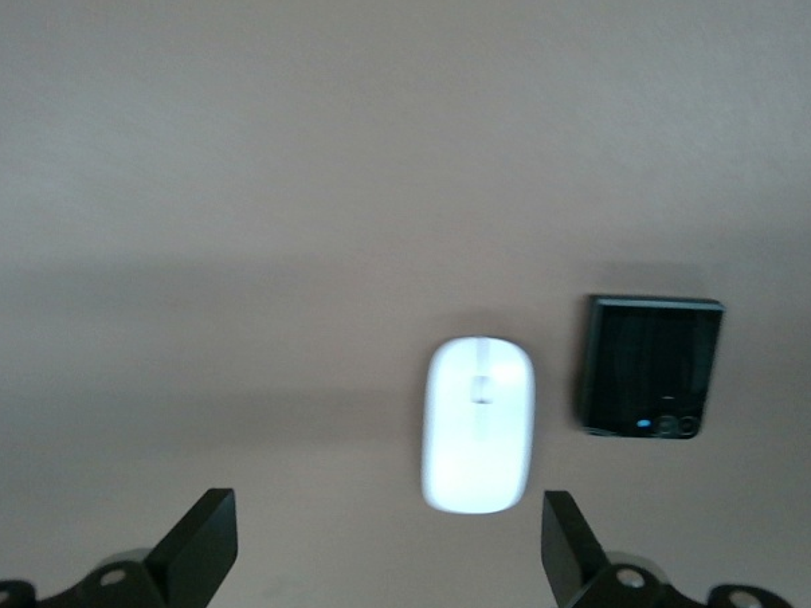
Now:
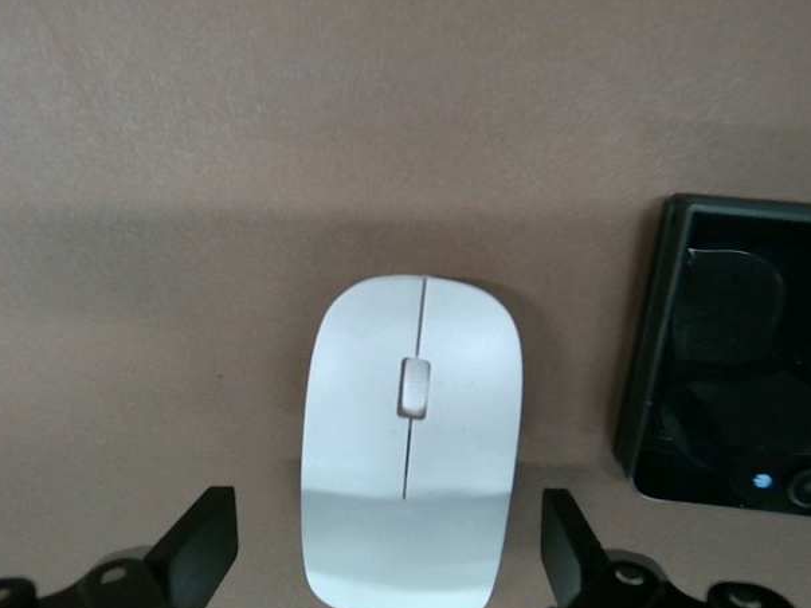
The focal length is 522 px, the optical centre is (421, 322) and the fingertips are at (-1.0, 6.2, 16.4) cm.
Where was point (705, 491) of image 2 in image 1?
[616, 430]
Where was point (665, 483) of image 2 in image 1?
[598, 427]
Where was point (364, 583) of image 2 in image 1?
[456, 490]
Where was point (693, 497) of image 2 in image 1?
[611, 433]
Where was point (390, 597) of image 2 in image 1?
[467, 499]
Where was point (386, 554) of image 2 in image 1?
[467, 474]
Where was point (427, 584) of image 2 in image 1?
[486, 491]
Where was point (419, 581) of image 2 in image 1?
[482, 489]
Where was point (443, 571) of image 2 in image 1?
[494, 483]
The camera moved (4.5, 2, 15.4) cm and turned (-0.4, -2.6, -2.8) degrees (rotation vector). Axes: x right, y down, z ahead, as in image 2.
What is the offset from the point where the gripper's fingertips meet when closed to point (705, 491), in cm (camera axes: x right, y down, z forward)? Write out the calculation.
In image 1: (616, 430)
Lens distortion: small
Corrected for the turn = (616, 430) rotated by (0.4, 2.6, 2.8) degrees = (638, 438)
Shift in x = 638 - 705 = -67 px
Pixels from centre = 638 - 421 = 217 px
Depth = (focal length × move right - pixels from centre × move ahead) / shift = (522 × 4.5 - 217 × 15.4) / (-67) = (2349 - 3341.8) / (-67) = -992.8 / (-67) = 14.8 cm
Right of the camera = (x - centre x) × depth / focal length = (705 - 421) × 14.8 / 522 = 8.1 cm
Down from the camera = (y - centre y) × depth / focal length = (491 - 322) × 14.8 / 522 = 4.8 cm
Offset = (right, down, depth) - fingertips = (8.1, 4.8, 14.8) - (-1.0, 6.2, 16.4) = (9.1, -1.4, -1.6) cm
Would the fingertips close on that exact spot? no
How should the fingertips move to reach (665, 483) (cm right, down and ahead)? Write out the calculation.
In image 1: (598, 427)
Lens distortion: small
Corrected for the turn = (598, 427) rotated by (0.4, 2.6, 2.8) degrees = (619, 434)
Shift in y = 434 - 483 = -49 px
Pixels from centre = 434 - 322 = 112 px
Depth = (focal length × move down - pixels from centre × move ahead) / shift = (522 × 2 - 112 × 15.4) / (-49) = (1044 - 1724.8) / (-49) = -680.8 / (-49) = 13.9 cm
Right of the camera = (x - centre x) × depth / focal length = (665 - 421) × 13.9 / 522 = 6.5 cm
Down from the camera = (y - centre y) × depth / focal length = (483 - 322) × 13.9 / 522 = 4.3 cm
Offset = (right, down, depth) - fingertips = (6.5, 4.3, 13.9) - (-1.0, 6.2, 16.4) = (7.5, -1.9, -2.5) cm
Would the fingertips close on that exact spot? no
